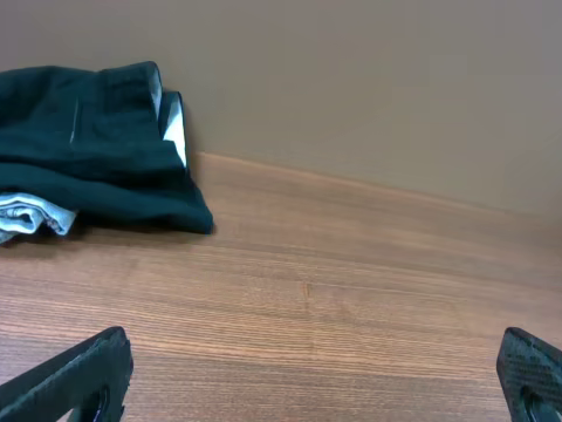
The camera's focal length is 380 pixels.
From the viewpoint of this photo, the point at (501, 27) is 50.0 cm away.
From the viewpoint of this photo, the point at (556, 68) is 52.9 cm away.
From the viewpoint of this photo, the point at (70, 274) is 33.8 cm away.
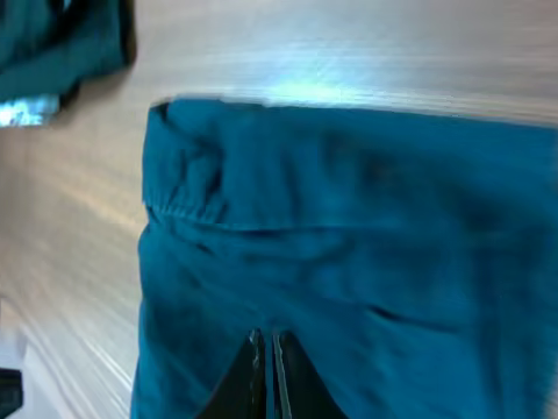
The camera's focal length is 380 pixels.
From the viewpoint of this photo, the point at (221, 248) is 26.6 cm away.
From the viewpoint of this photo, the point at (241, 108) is 26.8 cm away.
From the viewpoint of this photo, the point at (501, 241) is 16.9 cm away.
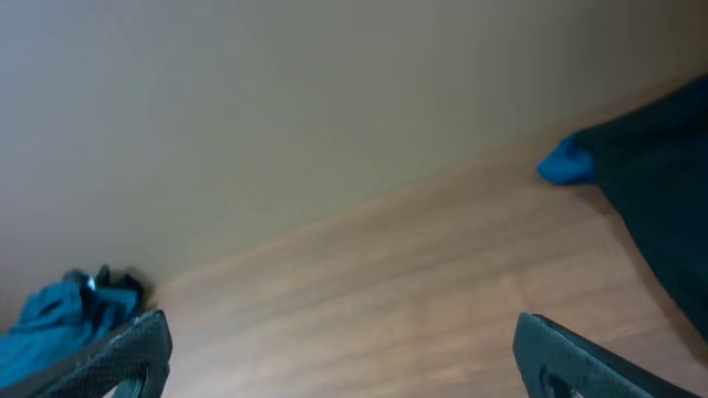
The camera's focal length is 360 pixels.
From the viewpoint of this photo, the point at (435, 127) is 58.9 cm away.
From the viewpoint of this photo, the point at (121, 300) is 65.7 cm away.
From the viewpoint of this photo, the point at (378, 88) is 55.7 cm away.
